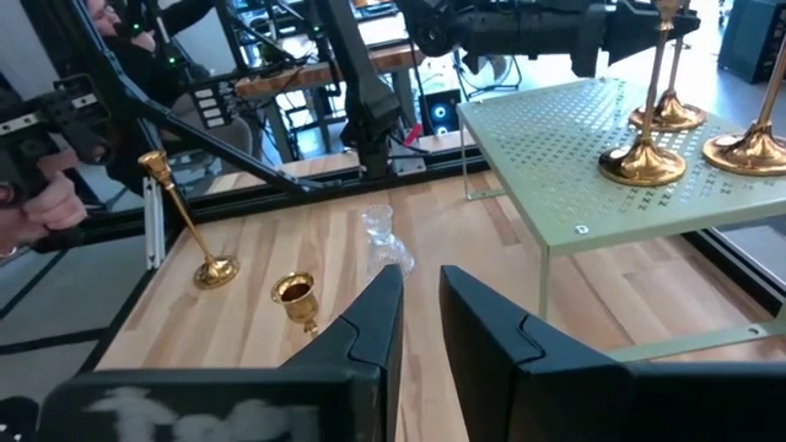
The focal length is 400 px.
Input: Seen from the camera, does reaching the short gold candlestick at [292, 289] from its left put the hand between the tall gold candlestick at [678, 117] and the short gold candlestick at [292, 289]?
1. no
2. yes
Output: 1
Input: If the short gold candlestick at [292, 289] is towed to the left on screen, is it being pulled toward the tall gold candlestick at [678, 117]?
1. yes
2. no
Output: 2
